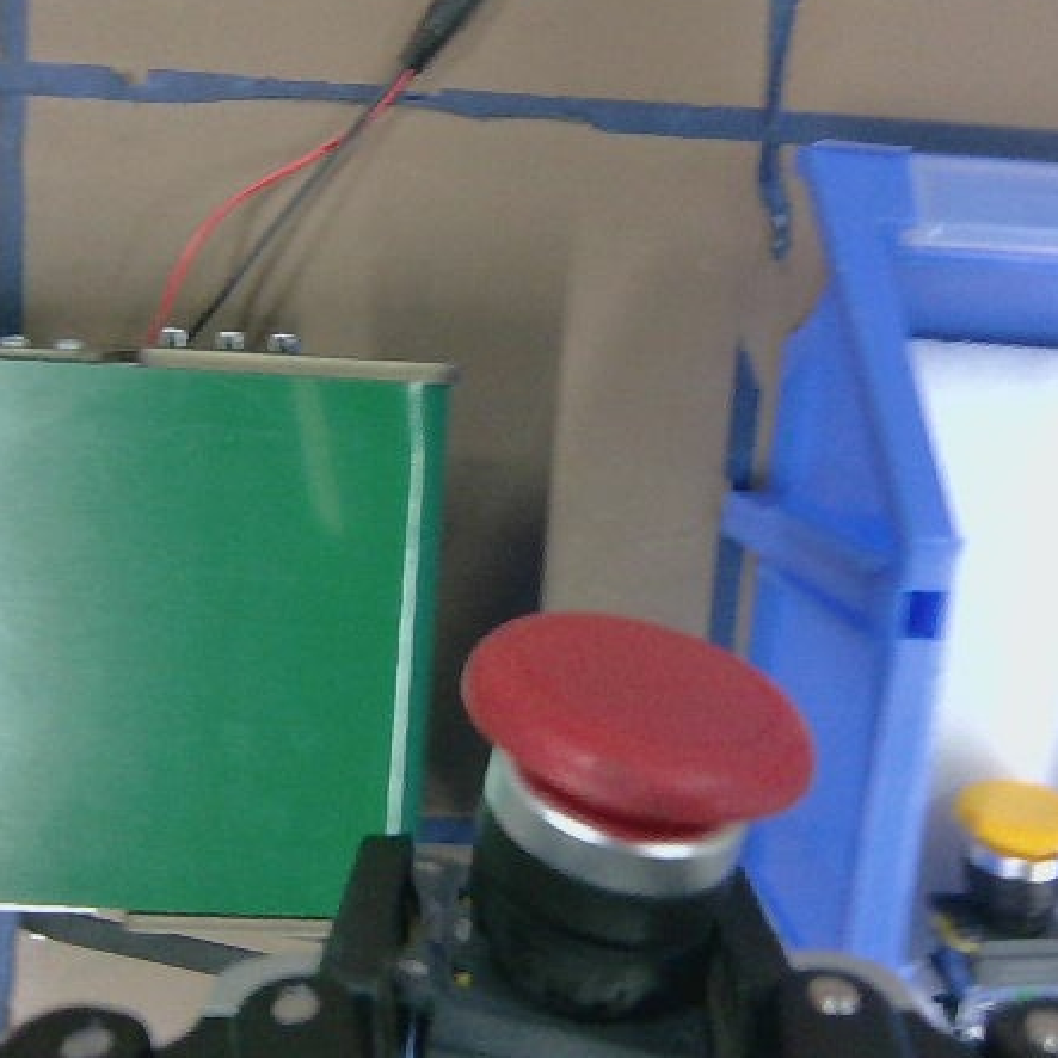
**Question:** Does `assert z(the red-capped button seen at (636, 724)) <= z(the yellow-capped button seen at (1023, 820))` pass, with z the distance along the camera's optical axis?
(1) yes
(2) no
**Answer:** 1

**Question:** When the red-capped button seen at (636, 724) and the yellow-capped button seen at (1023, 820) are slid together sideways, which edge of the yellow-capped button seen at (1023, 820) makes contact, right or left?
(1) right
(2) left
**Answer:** 2

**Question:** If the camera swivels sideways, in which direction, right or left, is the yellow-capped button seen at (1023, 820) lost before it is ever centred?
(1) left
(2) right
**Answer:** 1

